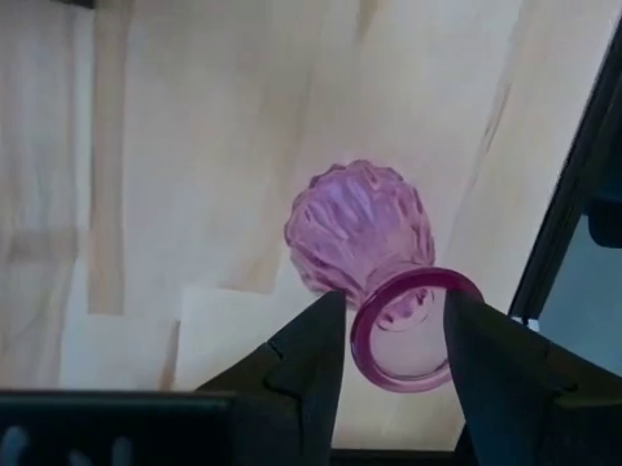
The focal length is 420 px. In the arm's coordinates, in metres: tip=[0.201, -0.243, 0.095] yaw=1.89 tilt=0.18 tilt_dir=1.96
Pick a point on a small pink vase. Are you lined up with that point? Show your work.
Small pink vase: pixel (363, 240)
Spot straight below the gripper: (399, 304)
Gap right in the image ≈ -0.003 m
Gap up in the image ≈ 0.005 m
Image right, in the arm's axes = (cos(yaw), sin(yaw)) = (cos(1.89), sin(1.89)) = (-0.314, 0.949)
Image up, in the arm's axes = (-sin(yaw), cos(yaw)) = (-0.949, -0.314)
Move = gap right · image right + gap up · image up = -0.003 · (-0.314, 0.949) + 0.005 · (-0.949, -0.314) = (-0.004, -0.004) m
New position = tip + move = (0.201, -0.243) + (-0.004, -0.004) = (0.197, -0.247) m
Length of the move = √((-0.004)² + (-0.004)²) = 0.006 m
Lined up (within 0.02 m)? 0.006 < 0.02, so yes
